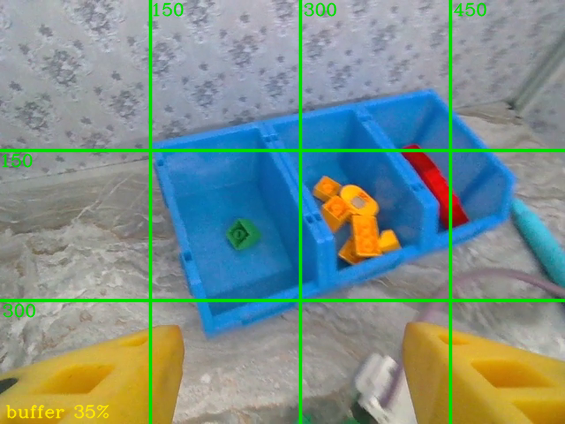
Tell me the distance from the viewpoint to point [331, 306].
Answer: 464 millimeters
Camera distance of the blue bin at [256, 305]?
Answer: 396 millimeters
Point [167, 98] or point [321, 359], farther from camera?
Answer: point [167, 98]
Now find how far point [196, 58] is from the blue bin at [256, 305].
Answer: 341 millimeters
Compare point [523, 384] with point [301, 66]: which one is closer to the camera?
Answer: point [523, 384]
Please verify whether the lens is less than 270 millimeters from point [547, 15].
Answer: no
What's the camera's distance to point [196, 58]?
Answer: 476 millimeters
